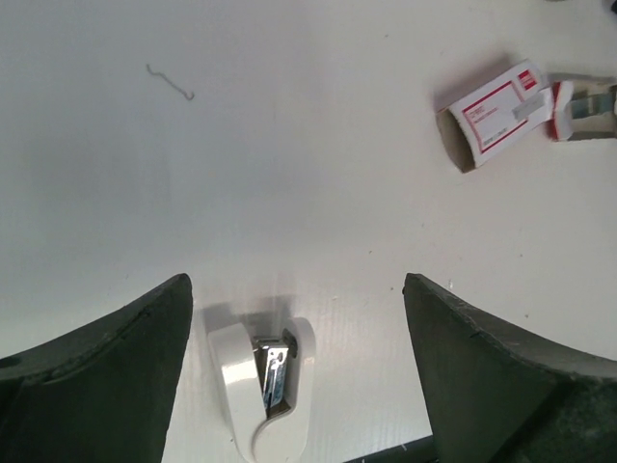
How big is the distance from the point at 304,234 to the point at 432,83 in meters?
0.110

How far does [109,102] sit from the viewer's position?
0.528 feet

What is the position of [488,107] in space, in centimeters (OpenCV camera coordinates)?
(9.8, -6.7, 22.7)

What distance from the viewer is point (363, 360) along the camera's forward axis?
0.761ft

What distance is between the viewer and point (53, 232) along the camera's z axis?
15.8 centimetres

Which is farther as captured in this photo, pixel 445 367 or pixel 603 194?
pixel 603 194

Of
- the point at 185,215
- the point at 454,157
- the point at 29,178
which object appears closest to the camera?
the point at 29,178

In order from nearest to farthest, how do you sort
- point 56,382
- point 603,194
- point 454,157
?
point 56,382, point 454,157, point 603,194

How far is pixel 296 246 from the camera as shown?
0.671 feet

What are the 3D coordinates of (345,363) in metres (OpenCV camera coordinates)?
(0.020, 0.072, 0.227)

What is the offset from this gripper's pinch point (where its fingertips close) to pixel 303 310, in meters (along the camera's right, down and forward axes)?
(0.001, 0.021, 0.062)

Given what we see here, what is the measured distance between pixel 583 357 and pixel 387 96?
16.8 cm

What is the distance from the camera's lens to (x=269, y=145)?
192 millimetres

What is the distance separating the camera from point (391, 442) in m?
0.250

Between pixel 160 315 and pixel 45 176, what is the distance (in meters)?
0.084

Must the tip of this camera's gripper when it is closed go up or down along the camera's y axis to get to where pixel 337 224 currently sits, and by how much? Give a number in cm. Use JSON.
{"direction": "up", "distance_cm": 2.2}

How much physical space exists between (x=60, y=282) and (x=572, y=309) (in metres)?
0.333

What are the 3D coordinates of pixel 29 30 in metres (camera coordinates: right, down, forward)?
(-0.100, -0.072, 0.147)

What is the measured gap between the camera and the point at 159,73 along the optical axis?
0.550 feet

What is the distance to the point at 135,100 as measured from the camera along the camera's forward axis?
16.5cm

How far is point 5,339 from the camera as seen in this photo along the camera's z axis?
156 millimetres

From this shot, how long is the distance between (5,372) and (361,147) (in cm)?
17.9

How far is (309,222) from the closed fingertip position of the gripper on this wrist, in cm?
6.1

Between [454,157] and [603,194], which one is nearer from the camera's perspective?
[454,157]

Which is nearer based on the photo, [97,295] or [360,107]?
[97,295]

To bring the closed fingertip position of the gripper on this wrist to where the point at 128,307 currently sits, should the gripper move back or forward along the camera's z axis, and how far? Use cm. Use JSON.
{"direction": "back", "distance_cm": 4.0}

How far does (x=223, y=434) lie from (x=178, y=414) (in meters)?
0.026
